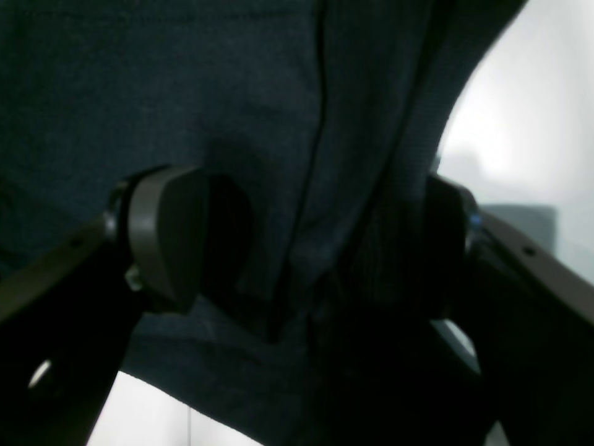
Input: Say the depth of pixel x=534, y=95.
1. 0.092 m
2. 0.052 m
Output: 1
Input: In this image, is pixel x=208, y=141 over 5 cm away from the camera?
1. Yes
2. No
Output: 1
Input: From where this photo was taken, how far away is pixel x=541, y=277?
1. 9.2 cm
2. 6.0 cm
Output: 2
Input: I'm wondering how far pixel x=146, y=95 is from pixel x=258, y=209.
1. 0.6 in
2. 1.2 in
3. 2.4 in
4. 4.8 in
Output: 3
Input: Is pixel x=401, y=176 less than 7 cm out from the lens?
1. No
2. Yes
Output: 1
